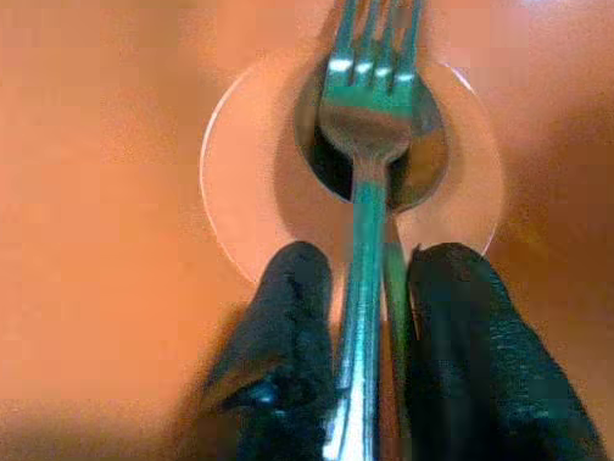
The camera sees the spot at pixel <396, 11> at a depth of 5in.
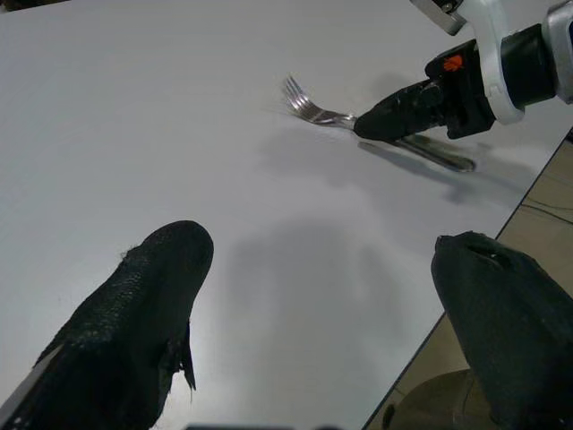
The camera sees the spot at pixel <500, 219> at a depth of 10in.
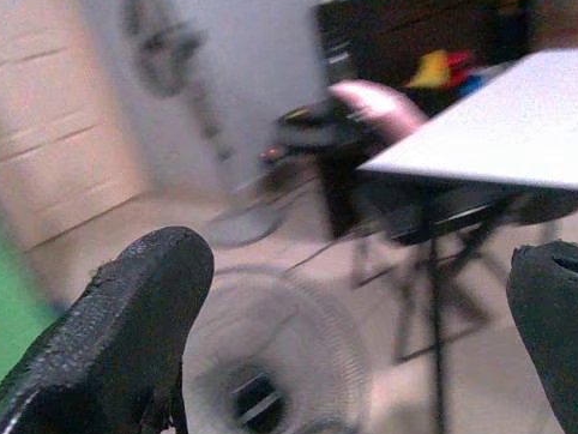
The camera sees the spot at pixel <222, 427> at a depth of 31in.
